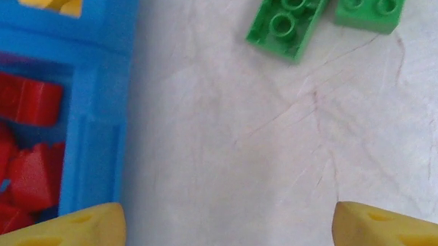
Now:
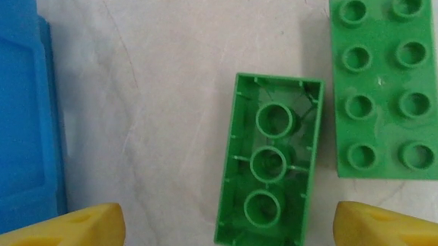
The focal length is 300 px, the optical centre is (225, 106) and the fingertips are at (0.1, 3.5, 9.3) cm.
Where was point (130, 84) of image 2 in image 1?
out of view
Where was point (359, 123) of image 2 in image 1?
out of view
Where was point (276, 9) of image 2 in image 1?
out of view
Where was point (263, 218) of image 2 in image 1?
[281, 30]
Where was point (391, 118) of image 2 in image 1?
out of view
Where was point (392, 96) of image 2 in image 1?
out of view
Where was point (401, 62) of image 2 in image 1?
out of view
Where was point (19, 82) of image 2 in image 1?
out of view
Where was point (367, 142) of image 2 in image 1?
out of view
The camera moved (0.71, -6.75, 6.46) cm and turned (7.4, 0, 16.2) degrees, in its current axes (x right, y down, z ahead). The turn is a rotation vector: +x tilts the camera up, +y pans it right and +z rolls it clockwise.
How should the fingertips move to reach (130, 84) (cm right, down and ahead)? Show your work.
In image 1: out of view, so can't triangulate
Estimated depth ~ 15.4 cm
Right of the camera = (x - centre x) * depth / focal length = (130 - 225) * 15.4 / 300 = -4.9 cm
Down from the camera = (y - centre y) * depth / focal length = (84 - 106) * 15.4 / 300 = -1.1 cm
Offset = (right, down, depth) - fingertips = (-4.9, -1.1, 15.4) - (0.1, 3.5, 9.3) = (-5.0, -4.6, 6.1) cm
Is that point where the fingertips would close? no
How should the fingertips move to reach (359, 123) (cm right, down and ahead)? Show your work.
In image 1: out of view, so can't triangulate
Estimated depth ~ 9.9 cm
Right of the camera = (x - centre x) * depth / focal length = (359 - 225) * 9.9 / 300 = 4.4 cm
Down from the camera = (y - centre y) * depth / focal length = (123 - 106) * 9.9 / 300 = 0.6 cm
Offset = (right, down, depth) - fingertips = (4.4, 0.6, 9.9) - (0.1, 3.5, 9.3) = (4.3, -2.9, 0.6) cm
Is that point where the fingertips would close? no
